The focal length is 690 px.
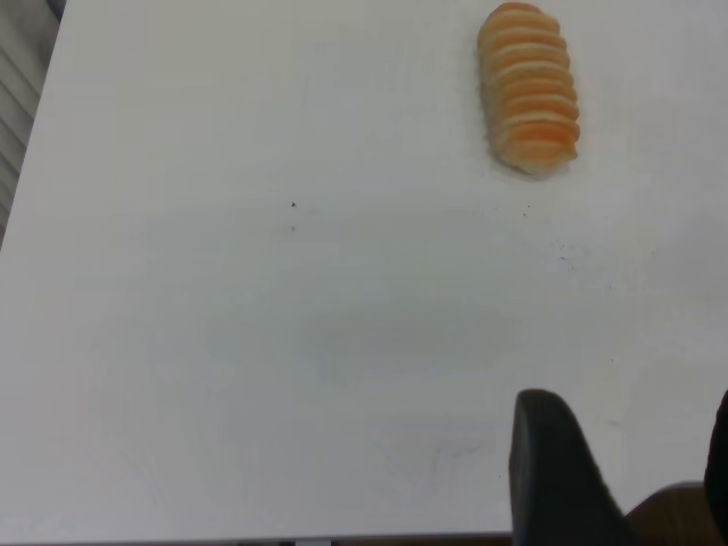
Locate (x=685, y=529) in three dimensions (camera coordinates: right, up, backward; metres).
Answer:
(0.174, -0.138, -0.390)

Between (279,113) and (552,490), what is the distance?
1.617 ft

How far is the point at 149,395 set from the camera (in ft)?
1.473

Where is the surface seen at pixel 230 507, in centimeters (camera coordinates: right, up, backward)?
(-8.3, -13.4, -41.4)

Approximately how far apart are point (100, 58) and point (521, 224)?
0.373 metres

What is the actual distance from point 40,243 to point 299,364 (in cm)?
21.6

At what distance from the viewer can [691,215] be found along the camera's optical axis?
1.580ft

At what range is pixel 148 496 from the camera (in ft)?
1.379

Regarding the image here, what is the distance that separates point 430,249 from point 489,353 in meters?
0.085

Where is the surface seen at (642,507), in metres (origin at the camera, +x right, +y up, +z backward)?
(0.153, -0.128, -0.398)

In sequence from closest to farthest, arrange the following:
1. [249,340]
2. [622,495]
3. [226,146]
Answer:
[622,495]
[249,340]
[226,146]

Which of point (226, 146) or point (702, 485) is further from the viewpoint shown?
point (226, 146)

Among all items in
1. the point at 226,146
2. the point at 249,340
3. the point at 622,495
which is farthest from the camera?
the point at 226,146

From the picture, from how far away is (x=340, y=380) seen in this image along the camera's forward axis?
444 millimetres

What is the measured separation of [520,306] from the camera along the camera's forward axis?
1.506 feet

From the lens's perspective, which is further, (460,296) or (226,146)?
(226,146)

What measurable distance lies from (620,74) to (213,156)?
31.9cm

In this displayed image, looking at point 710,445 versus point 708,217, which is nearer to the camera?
point 710,445

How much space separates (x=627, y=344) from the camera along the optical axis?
1.453 ft

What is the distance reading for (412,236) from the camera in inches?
19.25

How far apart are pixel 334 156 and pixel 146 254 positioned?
0.507ft

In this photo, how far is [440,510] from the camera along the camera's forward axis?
1.327ft

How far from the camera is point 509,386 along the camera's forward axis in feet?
1.426
